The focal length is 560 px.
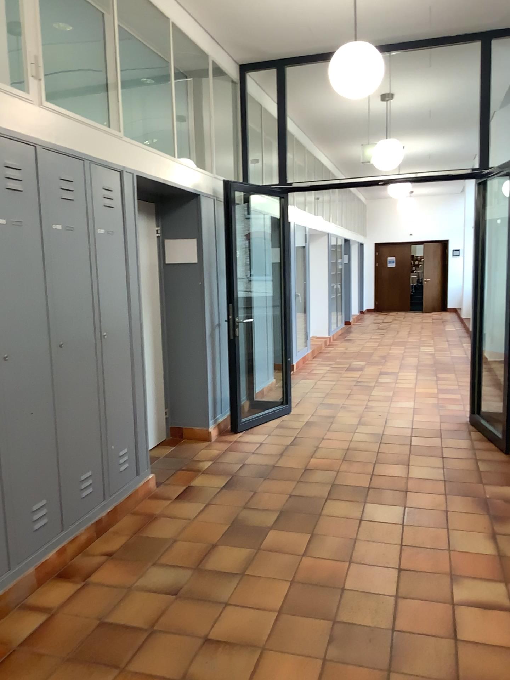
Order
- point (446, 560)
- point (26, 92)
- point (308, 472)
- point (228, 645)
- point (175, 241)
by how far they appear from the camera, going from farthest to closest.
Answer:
1. point (175, 241)
2. point (308, 472)
3. point (446, 560)
4. point (26, 92)
5. point (228, 645)

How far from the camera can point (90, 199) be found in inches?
126

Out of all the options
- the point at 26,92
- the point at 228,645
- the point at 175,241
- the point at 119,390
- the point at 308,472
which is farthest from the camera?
the point at 175,241

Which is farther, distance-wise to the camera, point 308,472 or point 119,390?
point 308,472

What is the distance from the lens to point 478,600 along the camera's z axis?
255 cm

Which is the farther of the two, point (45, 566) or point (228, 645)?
point (45, 566)

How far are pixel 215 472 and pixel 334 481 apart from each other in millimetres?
883

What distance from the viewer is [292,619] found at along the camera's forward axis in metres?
2.44

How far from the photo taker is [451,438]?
482 centimetres

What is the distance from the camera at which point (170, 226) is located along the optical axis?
15.7 ft

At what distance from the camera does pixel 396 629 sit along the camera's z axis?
2369mm

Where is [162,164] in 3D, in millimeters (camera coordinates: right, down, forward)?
(-648, -1184, 3984)

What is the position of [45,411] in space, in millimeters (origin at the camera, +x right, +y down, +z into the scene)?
(-1037, 393, 2805)

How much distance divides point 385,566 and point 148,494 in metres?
1.67

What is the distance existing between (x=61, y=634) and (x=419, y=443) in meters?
3.23

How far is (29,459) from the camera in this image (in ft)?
8.89

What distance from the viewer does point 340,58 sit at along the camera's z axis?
12.7 feet

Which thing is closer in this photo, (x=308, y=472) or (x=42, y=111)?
(x=42, y=111)

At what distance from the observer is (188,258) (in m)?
4.93

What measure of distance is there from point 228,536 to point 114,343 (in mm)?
1338

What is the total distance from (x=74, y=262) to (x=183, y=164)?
5.49ft

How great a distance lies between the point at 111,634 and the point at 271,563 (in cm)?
87

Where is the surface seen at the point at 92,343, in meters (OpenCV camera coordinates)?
(-0.92, 0.06, 3.24)
